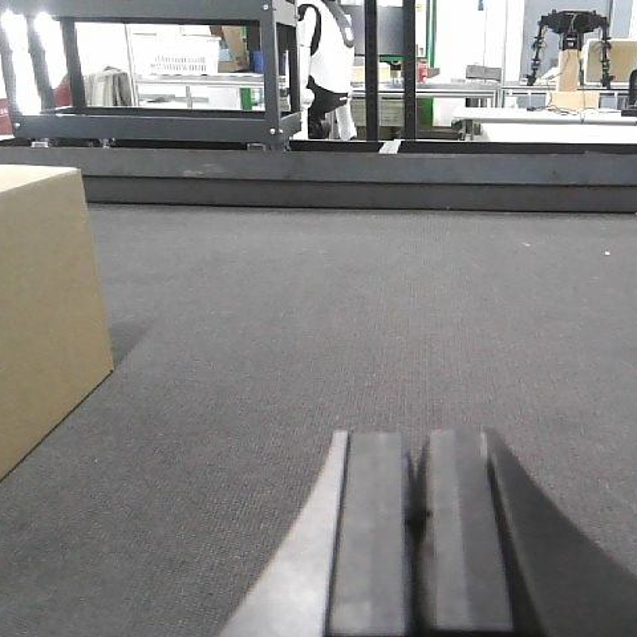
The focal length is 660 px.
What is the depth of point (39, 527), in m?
0.332
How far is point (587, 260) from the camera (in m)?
0.754
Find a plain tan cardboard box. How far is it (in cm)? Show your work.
Location: (47, 341)
Edges: (48, 167), (48, 431)
Span in pixels = 431 − 167 = 264 px
Real span ≈ 17.1 cm
Depth = focal length × real span / span in pixels = 660 × 17.1 / 264 = 42.8 cm
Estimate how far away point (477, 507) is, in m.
0.090
